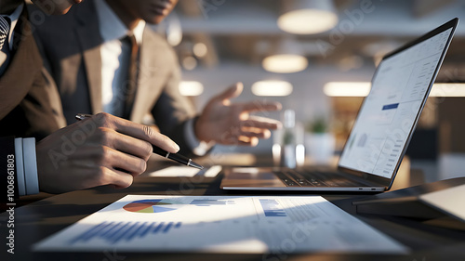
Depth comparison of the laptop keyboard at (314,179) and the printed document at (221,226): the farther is the laptop keyboard.
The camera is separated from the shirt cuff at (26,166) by 36.1cm.
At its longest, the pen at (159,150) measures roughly 14.8cm.
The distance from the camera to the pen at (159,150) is 38.0cm.
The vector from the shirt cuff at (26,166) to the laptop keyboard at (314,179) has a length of 32.0cm.
